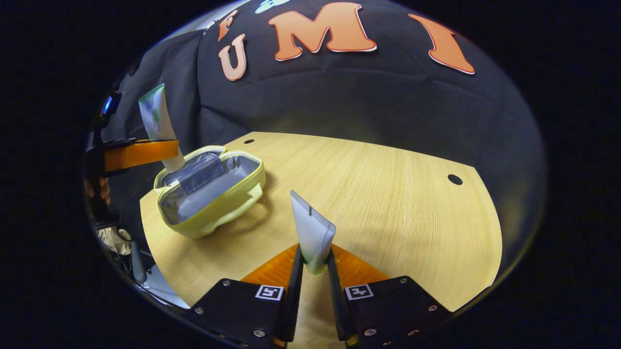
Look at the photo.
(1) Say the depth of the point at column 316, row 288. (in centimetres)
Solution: 17.5
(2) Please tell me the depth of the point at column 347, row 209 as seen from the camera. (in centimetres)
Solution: 31.0
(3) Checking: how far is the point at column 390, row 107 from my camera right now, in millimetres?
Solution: 400
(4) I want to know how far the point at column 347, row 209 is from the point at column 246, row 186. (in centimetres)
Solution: 21.5
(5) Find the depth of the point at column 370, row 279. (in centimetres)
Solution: 7.3
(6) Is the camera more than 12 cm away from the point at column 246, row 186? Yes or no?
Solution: yes
